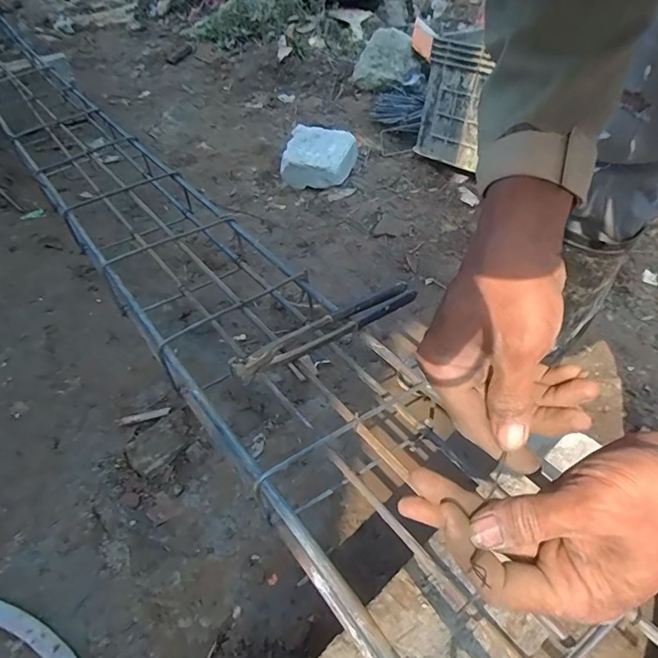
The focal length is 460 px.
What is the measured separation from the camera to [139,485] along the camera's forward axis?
2.244 ft

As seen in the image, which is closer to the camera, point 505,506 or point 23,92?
point 505,506

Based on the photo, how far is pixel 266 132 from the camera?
161.2 centimetres

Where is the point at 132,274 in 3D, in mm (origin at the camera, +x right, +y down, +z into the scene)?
(-440, -121, 1024)

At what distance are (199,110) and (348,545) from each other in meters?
1.710

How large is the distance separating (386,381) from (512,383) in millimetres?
569

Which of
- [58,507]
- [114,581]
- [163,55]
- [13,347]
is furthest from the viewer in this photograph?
[163,55]

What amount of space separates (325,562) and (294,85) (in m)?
1.934

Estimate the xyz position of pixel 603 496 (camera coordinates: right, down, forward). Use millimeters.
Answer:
(131, 80, 218)

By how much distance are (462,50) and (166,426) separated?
3.782 ft

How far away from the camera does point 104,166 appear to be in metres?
1.454

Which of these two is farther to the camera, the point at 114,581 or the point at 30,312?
the point at 30,312

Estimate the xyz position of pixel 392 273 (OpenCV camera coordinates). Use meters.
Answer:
(0.148, -0.129, 1.058)

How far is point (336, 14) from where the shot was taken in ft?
7.563

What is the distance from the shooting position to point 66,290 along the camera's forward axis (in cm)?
99.7

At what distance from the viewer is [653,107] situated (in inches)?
16.46

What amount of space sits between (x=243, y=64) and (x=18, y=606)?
2.147 metres

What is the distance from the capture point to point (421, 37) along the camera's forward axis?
6.084ft

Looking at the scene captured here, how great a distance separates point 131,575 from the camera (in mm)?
577

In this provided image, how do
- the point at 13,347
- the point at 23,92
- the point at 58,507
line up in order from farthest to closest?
the point at 23,92, the point at 13,347, the point at 58,507

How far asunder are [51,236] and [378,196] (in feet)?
2.847

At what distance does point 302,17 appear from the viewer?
224.4 cm

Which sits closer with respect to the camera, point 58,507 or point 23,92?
point 58,507
